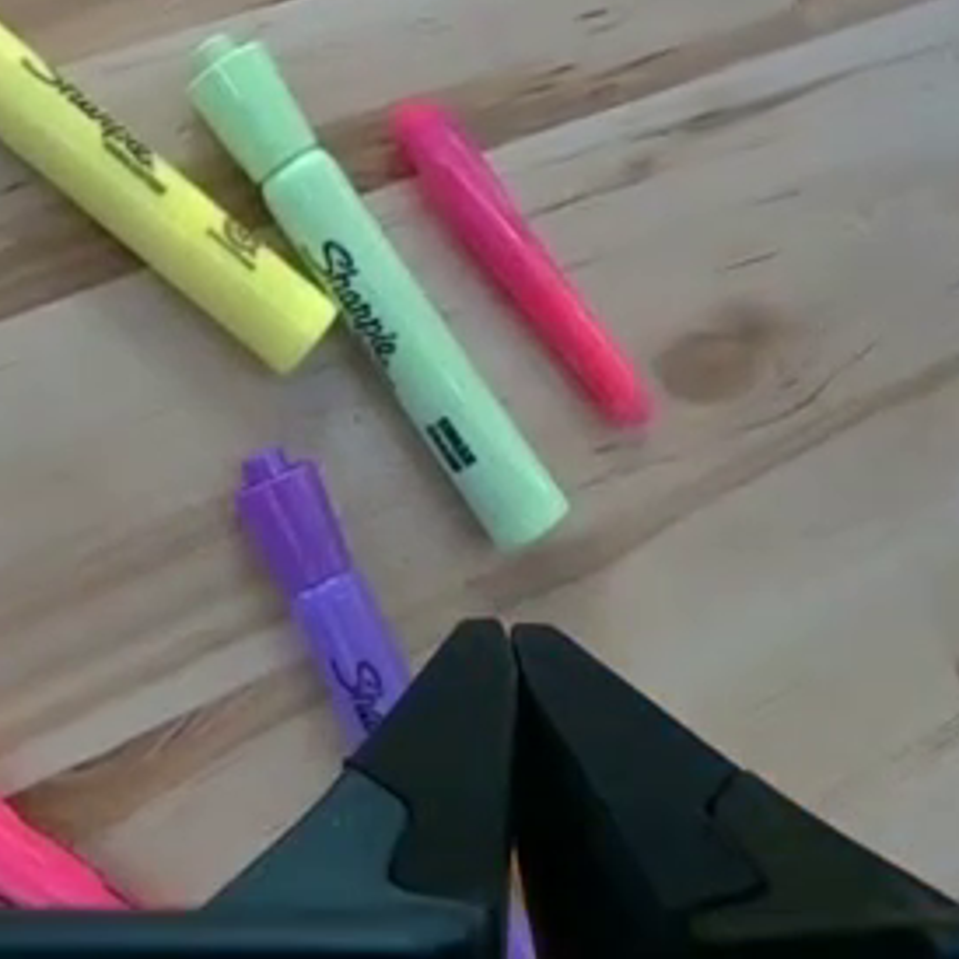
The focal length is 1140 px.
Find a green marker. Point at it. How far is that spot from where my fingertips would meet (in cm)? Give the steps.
Where the fingertips would meet: at (523, 687), depth ≈ 11.0 cm
Green marker: at (243, 96), depth ≈ 22.4 cm
Forward = object depth - fingertip depth = 22.4 - 11.0 = 11.4 cm
Right of the fingertips ≈ -4.5 cm
Down from the fingertips ≈ -9.7 cm
Distance = √(forward² + right² + down²) = √(11.4² + (-4.5)² + (-9.7)²) = 15.6 cm
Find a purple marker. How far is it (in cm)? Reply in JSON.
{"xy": [288, 516], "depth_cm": 22.9}
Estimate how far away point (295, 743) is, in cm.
24.5
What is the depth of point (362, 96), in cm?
24.5
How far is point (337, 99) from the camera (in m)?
0.244
